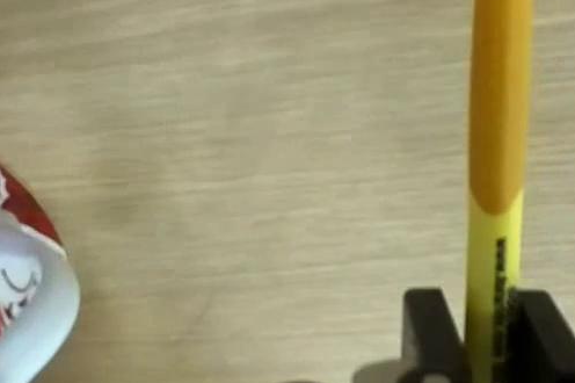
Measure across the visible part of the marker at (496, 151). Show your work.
Actual size ≈ 1.0 cm
Edge pixels: (467, 150), (525, 152)
Size in pixels = sqrt((525 - 467)^2 + (152 - 150)^2) = 58 px
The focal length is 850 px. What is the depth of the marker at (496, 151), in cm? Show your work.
Distance = focal length * actual size / size in pixels = 850 * 1.0 / 58 = 14.7 cm
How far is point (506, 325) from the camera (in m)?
0.160
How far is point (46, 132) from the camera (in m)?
0.236
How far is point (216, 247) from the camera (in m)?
0.254
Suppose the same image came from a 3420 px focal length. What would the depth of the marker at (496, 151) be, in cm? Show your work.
Distance = focal length * actual size / size in pixels = 3420 * 1.0 / 58 = 59.0 cm
